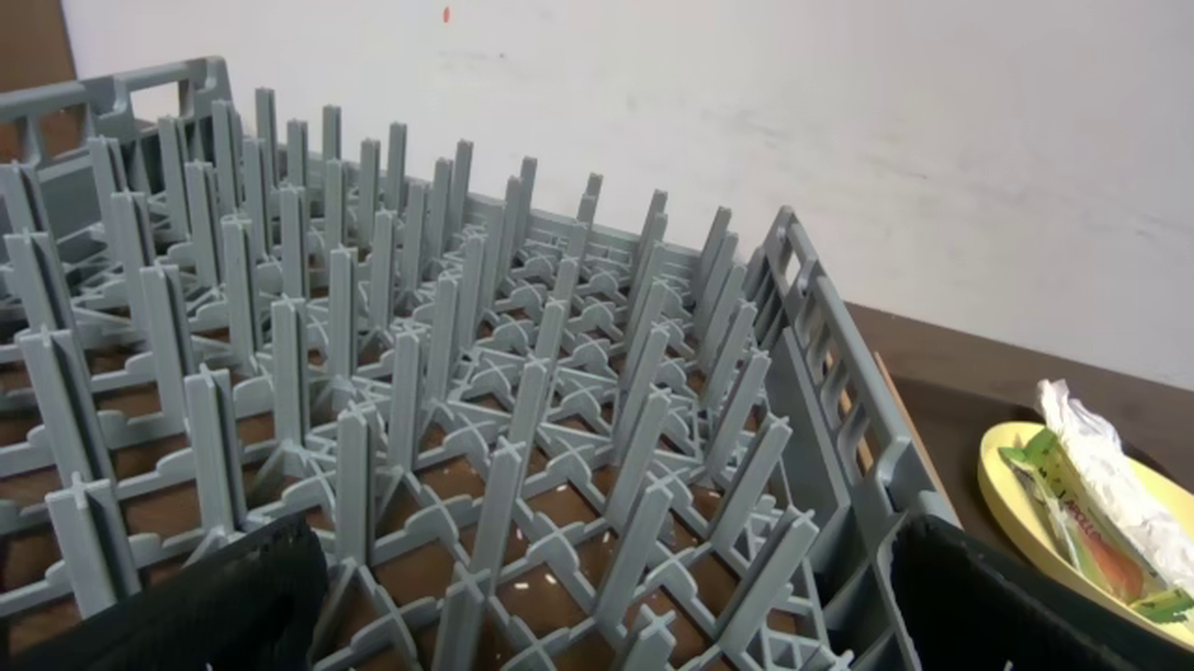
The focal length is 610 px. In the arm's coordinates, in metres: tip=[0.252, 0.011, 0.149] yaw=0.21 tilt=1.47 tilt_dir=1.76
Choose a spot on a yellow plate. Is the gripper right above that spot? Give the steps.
Yellow plate: pixel (1010, 502)
Where the gripper would land: below the picture
Error right in the picture ≈ 0.303 m
Error up in the picture ≈ 0.207 m
Picture right, in the arm's axes = (cos(yaw), sin(yaw)) = (cos(0.21), sin(0.21)) = (0.978, 0.208)
Picture up, in the arm's axes = (-sin(yaw), cos(yaw)) = (-0.208, 0.978)
Move = error right × picture right + error up × picture up = 0.303 × (0.978, 0.208) + 0.207 × (-0.208, 0.978) = (0.253, 0.265) m
Goal = tip + move = (0.252, 0.011) + (0.253, 0.265) = (0.505, 0.276) m
Length of the move = √(0.253² + 0.265²) = 0.366 m
Lined up (within 0.02 m)? 0.366 ≥ 0.02, so no
